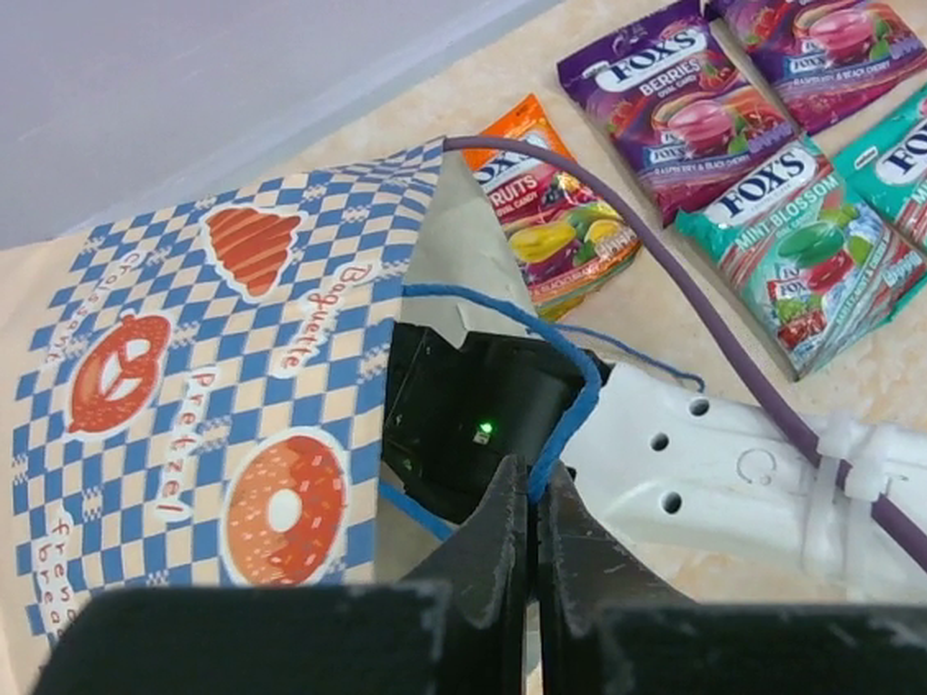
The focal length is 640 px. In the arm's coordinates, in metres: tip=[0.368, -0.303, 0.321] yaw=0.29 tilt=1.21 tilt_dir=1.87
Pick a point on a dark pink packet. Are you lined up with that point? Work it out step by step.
Dark pink packet: pixel (691, 127)
Spot straight below the gripper: (558, 565)
Offset right in the image ~ 0.105 m
Offset up in the image ~ 0.324 m
Image right, in the arm's axes = (cos(yaw), sin(yaw)) = (cos(0.29), sin(0.29)) = (0.958, 0.286)
Image up, in the arm's axes = (-sin(yaw), cos(yaw)) = (-0.286, 0.958)
Move = offset right * image right + offset up * image up = 0.105 * (0.958, 0.286) + 0.324 * (-0.286, 0.958) = (0.008, 0.340) m
Goal = tip + move = (0.368, -0.303) + (0.008, 0.340) = (0.376, 0.037) m
Length of the move = sqrt(0.008**2 + 0.340**2) = 0.340 m
Lined up (within 0.02 m)? 0.340 >= 0.02, so no
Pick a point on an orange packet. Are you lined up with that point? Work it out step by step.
Orange packet: pixel (570, 241)
Spot straight below the gripper: (558, 565)
Offset right in the image ~ 0.010 m
Offset up in the image ~ 0.231 m
Image right, in the arm's axes = (cos(yaw), sin(yaw)) = (cos(0.29), sin(0.29)) = (0.958, 0.286)
Image up, in the arm's axes = (-sin(yaw), cos(yaw)) = (-0.286, 0.958)
Move = offset right * image right + offset up * image up = 0.010 * (0.958, 0.286) + 0.231 * (-0.286, 0.958) = (-0.056, 0.224) m
Goal = tip + move = (0.368, -0.303) + (-0.056, 0.224) = (0.312, -0.079) m
Length of the move = sqrt((-0.056)**2 + 0.224**2) = 0.231 m
Lined up (within 0.02 m)? 0.231 >= 0.02, so no
